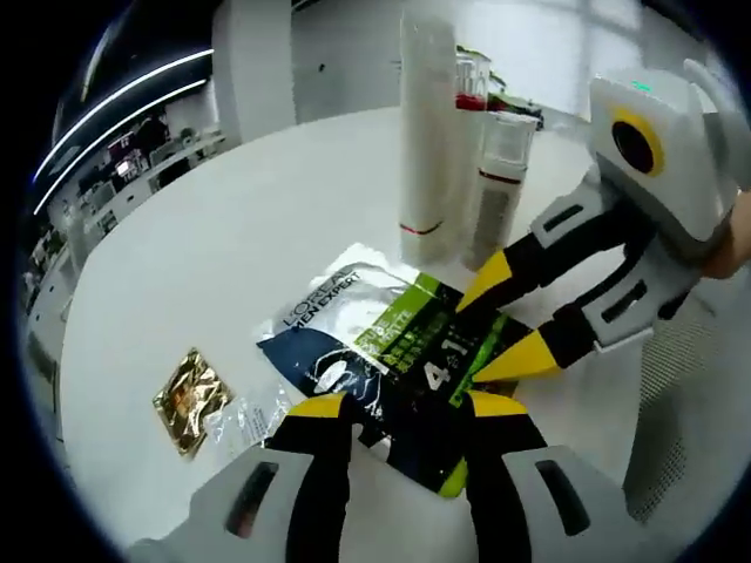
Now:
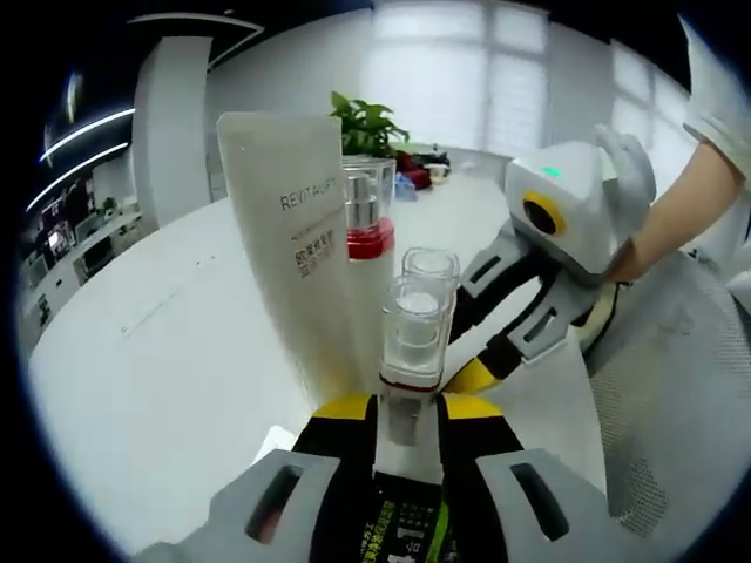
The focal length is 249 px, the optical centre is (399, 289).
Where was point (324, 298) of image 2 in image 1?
[438, 106]
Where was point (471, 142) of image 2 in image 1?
[565, 105]
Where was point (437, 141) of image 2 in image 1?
[532, 98]
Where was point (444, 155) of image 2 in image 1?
[538, 111]
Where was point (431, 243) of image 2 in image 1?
hidden
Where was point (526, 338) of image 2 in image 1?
moved
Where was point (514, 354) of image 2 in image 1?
moved
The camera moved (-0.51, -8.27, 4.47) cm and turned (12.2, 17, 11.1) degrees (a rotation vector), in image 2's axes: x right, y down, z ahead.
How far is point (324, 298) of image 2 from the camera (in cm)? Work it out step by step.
In image 1: (438, 106)
Lens distortion: too large to triangulate
Depth by eye ≈ 9.0 cm
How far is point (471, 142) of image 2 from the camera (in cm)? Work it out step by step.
In image 1: (565, 105)
Lens distortion: too large to triangulate
Depth by eye ≈ 181.1 cm
